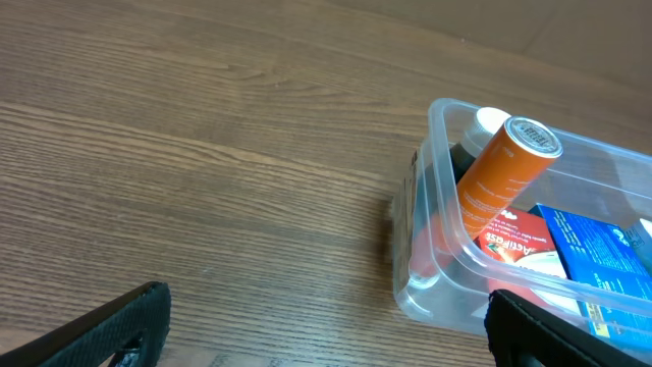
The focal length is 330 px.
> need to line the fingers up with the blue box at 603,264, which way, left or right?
Right
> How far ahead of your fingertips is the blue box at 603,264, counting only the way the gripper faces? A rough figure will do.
13 cm
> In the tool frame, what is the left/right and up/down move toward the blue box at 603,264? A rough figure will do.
21 cm to the right / 9 cm down
